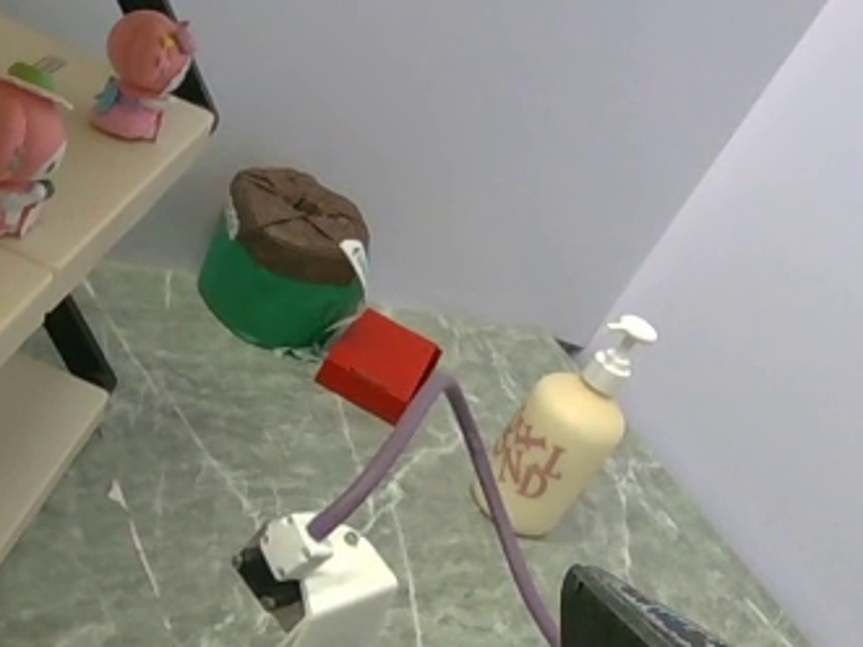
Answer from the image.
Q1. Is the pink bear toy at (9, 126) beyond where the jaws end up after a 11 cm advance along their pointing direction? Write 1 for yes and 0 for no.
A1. 1

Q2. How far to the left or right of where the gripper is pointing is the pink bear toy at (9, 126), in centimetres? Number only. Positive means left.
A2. 10.1

